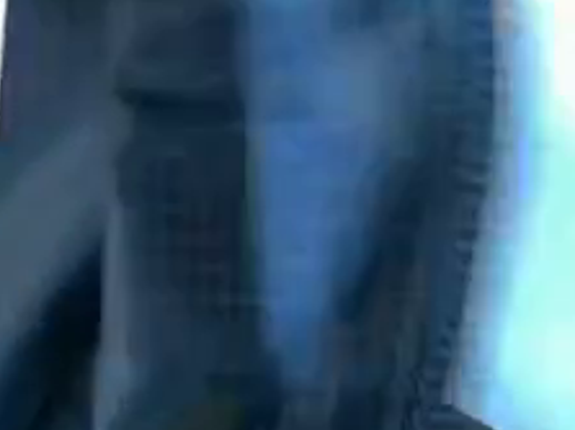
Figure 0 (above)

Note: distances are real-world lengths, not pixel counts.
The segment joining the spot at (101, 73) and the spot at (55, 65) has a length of 0.009m.
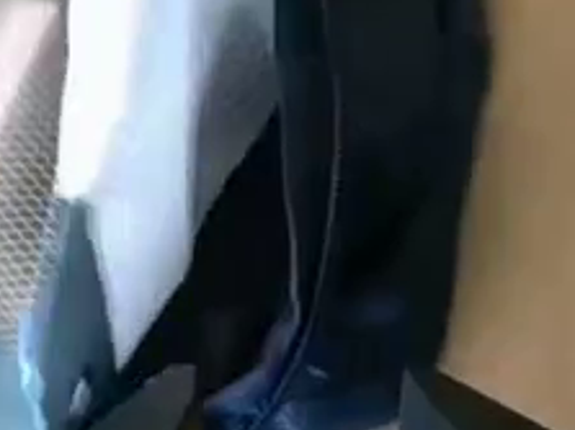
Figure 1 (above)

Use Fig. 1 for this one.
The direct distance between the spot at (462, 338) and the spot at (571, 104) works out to 0.075m.
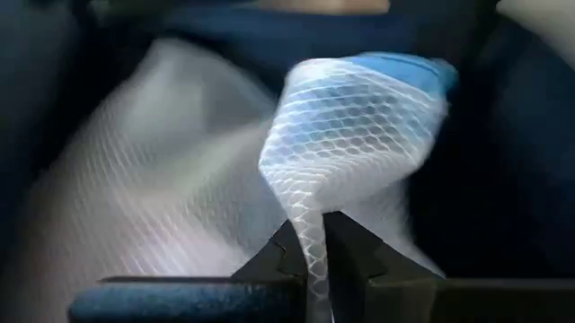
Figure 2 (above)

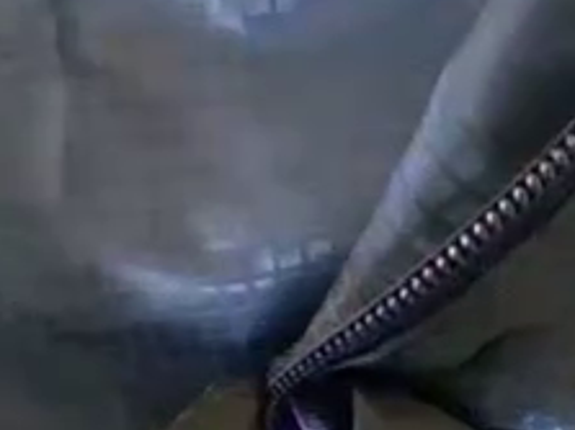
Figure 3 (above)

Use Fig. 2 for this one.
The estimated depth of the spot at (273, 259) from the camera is 0.063m.
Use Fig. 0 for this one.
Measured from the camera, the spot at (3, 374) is 0.138m away.
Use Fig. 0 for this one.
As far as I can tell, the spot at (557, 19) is 0.157m from the camera.
